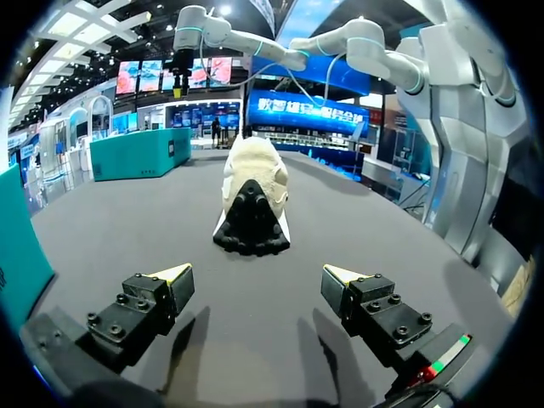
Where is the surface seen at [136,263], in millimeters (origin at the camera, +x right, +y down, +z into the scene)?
(-145, 67, 154)

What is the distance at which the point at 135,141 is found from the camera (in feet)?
1.287

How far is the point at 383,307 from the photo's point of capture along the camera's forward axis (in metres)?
0.055

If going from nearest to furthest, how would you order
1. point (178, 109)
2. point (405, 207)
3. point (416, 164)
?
point (405, 207) → point (416, 164) → point (178, 109)

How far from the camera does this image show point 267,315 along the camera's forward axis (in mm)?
124

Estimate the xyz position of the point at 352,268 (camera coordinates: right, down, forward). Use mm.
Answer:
(96, 72, 176)

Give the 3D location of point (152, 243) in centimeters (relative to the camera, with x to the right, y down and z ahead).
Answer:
(-14.4, 5.1, 19.1)

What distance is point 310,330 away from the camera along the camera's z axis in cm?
11.0

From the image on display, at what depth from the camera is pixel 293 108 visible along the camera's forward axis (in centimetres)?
222.8

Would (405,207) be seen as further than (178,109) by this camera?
No

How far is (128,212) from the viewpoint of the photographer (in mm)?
256

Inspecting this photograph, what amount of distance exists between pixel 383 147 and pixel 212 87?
525.9cm

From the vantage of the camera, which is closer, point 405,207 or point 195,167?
point 195,167

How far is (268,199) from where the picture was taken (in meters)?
0.174

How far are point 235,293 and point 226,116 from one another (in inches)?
242.92

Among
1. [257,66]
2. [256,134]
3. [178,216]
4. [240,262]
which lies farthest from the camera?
[256,134]

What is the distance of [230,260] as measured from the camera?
0.601 ft

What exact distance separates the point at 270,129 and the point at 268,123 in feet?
0.550

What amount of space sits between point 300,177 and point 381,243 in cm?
33.2

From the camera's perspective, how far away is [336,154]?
2582 millimetres

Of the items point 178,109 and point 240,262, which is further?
point 178,109

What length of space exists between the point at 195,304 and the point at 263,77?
344.9 centimetres

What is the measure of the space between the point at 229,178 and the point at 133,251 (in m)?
0.152
